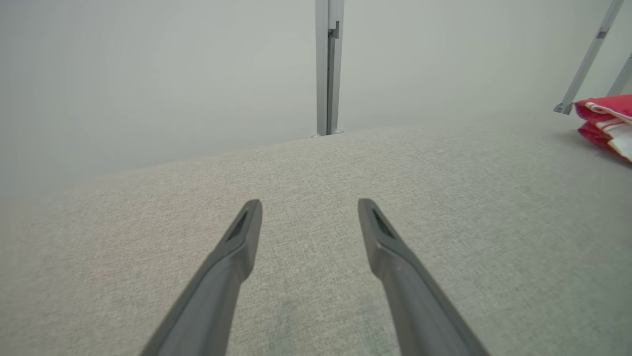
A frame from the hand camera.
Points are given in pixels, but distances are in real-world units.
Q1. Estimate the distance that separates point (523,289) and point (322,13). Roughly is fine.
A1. 0.60 m

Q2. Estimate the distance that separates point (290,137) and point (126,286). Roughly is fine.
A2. 0.54 m

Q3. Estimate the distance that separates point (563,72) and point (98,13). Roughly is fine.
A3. 1.34 m

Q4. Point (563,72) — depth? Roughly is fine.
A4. 0.82 m

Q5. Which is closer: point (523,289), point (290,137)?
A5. point (523,289)

